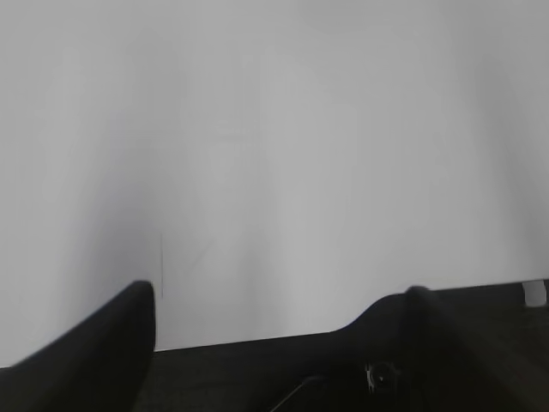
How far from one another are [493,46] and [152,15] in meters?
0.351

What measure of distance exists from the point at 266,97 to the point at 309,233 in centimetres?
13.8

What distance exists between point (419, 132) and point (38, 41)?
370mm

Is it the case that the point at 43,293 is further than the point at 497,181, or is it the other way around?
the point at 497,181

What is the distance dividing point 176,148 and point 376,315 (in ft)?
0.727

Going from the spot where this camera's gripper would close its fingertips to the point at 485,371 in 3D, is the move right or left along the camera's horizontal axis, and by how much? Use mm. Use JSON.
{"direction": "right", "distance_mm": 37}

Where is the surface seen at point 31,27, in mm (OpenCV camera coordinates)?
(-232, -157, 406)

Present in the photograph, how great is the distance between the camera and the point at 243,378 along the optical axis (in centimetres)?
32.1

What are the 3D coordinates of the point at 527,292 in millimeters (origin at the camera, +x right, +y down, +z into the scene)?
(214, 85, 362)

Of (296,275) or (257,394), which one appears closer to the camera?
(257,394)

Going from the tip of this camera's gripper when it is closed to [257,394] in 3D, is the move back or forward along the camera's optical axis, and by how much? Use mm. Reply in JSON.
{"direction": "forward", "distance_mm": 197}

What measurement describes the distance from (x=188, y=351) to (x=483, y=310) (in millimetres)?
242

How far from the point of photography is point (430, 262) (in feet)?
1.183

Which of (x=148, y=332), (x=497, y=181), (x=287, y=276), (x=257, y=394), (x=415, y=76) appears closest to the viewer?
(x=148, y=332)

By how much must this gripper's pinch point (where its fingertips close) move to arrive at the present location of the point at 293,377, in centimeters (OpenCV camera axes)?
(1.2, 11.0, 20.4)

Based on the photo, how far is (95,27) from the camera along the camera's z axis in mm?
412

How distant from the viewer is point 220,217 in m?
0.359

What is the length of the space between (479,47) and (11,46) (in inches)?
18.16

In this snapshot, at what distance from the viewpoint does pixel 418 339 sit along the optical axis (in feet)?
0.354

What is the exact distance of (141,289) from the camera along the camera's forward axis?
0.358ft

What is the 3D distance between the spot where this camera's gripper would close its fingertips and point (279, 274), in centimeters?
22.9

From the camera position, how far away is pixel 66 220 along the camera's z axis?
0.347 meters

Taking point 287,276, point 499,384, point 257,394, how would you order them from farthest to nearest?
point 287,276
point 257,394
point 499,384

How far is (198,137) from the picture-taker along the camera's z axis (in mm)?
382

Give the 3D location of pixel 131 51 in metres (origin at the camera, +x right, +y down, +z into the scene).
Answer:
(-0.137, -0.134, 0.406)

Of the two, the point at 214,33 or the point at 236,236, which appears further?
the point at 214,33

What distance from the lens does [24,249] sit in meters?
0.337
